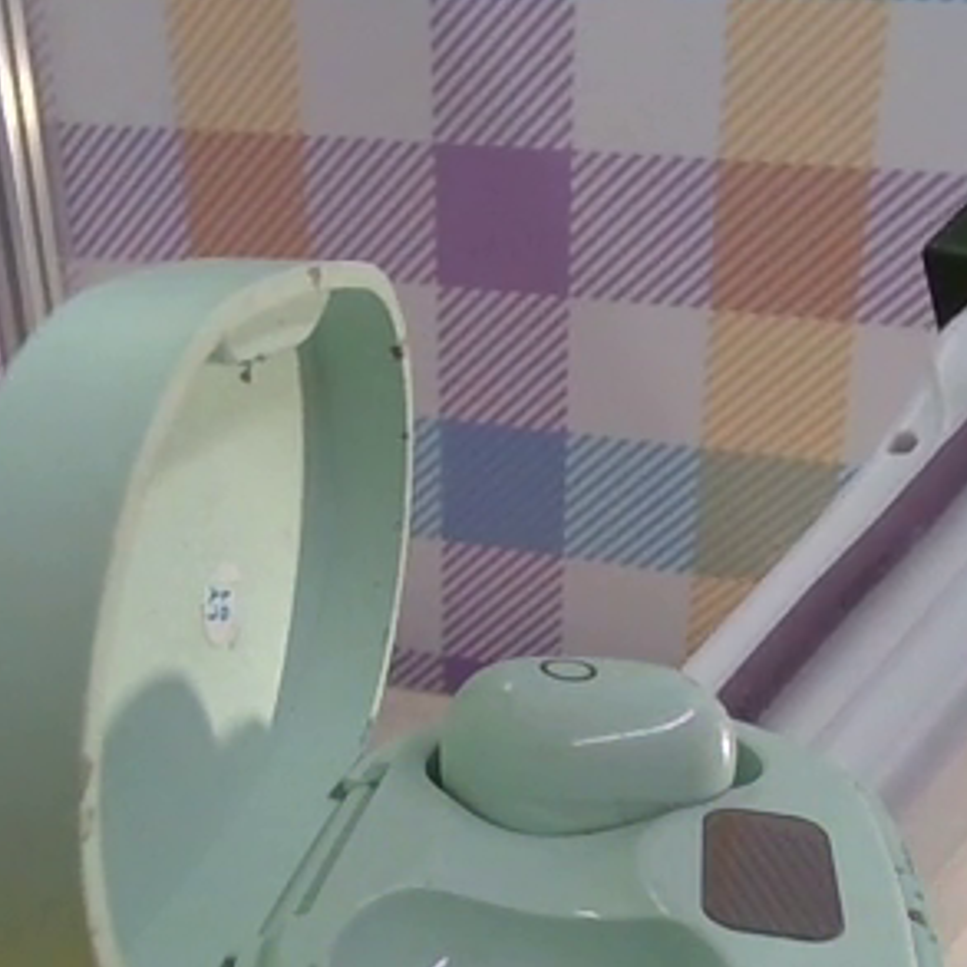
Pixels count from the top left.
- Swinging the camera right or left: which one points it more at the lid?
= left
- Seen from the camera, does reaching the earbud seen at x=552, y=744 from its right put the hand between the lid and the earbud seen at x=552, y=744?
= no
